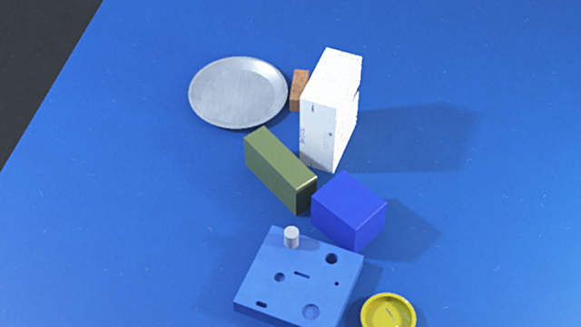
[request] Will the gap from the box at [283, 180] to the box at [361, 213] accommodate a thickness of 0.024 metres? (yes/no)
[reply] No.
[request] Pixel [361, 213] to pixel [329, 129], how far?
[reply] Around 0.121 metres.
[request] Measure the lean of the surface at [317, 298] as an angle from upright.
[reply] Around 90 deg.
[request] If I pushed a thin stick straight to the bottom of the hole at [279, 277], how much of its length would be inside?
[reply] Around 0.007 metres.
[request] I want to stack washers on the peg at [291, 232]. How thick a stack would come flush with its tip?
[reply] Around 0.024 metres.
